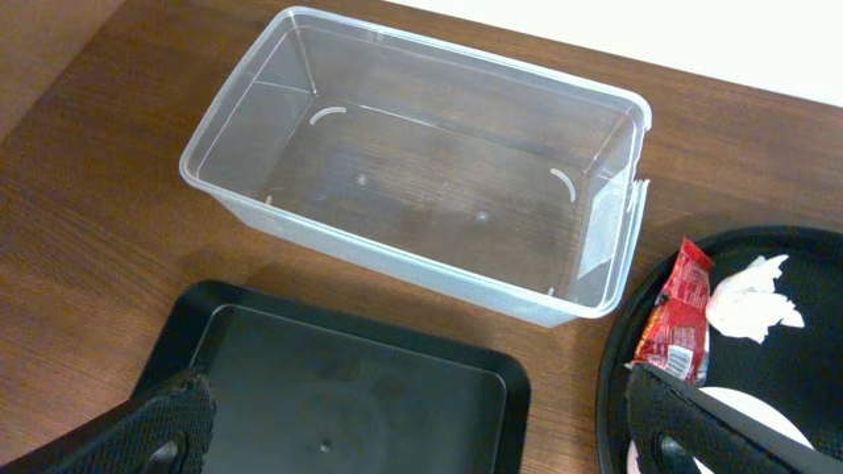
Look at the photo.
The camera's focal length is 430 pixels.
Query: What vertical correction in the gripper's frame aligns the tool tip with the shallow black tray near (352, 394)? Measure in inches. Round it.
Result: down by 7 inches
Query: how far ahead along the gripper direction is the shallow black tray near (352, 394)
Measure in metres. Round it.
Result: about 0.17 metres
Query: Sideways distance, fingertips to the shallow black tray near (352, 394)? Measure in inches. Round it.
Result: left by 2 inches
